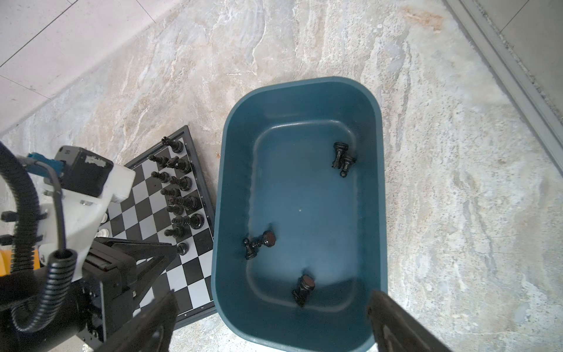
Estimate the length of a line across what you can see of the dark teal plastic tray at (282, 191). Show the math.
Physical size: about 16.6 cm
Opposite edges: (216, 214), (385, 214)
Size in the image = 385 - 216 = 169 px
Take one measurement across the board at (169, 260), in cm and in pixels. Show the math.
Physical size: about 25.0 cm
Opposite edges: (137, 157), (189, 323)
Size in the image = sqrt((189 - 137)^2 + (323 - 157)^2) = 174 px
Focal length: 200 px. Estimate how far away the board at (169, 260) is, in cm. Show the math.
Depth = focal length * physical size / size in the image = 200 * 25.0 / 174 = 28.7 cm
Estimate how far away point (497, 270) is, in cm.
19.3
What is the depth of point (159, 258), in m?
0.238
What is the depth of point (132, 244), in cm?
19.9
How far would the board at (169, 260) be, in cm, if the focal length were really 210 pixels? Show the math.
Depth = focal length * physical size / size in the image = 210 * 25.0 / 174 = 30.2 cm
